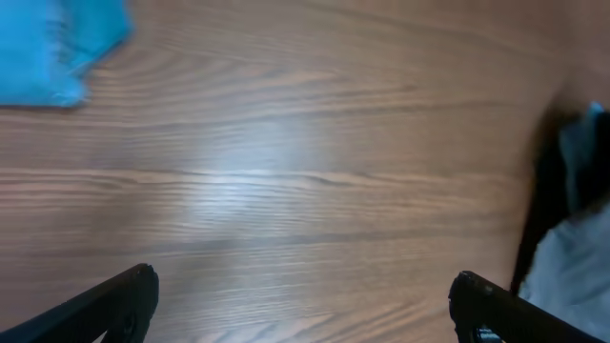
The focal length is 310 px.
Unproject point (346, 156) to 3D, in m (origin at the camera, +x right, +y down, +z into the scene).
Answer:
(0.049, -0.019, 0.378)

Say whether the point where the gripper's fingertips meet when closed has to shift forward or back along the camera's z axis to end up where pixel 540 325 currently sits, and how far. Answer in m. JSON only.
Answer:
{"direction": "back", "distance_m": 0.034}

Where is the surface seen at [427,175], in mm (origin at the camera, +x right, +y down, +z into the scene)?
(165, 5, 421)

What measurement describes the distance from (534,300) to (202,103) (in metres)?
0.55

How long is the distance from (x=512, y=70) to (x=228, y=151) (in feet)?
1.57

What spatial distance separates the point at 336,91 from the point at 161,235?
0.25 m

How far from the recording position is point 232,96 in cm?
33.3

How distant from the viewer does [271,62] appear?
0.35 metres

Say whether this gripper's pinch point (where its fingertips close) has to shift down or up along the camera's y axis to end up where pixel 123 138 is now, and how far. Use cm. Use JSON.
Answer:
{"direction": "up", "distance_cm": 6.6}

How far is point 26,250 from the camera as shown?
0.850 ft

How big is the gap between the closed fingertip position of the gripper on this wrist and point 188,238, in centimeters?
24.3

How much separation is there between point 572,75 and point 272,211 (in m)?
0.61

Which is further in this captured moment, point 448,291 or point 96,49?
point 448,291

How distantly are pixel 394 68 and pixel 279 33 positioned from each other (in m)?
0.16

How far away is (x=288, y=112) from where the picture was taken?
355mm

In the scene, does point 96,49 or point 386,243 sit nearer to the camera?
point 96,49

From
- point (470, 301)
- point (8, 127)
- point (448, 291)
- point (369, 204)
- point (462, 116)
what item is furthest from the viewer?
point (462, 116)

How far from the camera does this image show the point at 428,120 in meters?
0.43

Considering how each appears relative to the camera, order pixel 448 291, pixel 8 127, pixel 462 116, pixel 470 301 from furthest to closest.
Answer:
1. pixel 462 116
2. pixel 448 291
3. pixel 8 127
4. pixel 470 301

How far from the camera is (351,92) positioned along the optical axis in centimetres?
38.8

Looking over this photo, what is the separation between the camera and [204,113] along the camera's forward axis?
1.053ft

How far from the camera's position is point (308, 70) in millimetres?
368

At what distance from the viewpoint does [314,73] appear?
37.1 cm

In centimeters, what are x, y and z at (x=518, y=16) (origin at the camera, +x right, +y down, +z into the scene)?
(36.1, -26.4, 52.0)

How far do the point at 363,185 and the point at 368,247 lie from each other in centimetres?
7.6

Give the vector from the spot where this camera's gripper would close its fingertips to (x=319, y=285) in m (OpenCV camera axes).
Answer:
(0.016, 0.095, 0.257)

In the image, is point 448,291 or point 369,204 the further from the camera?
point 448,291
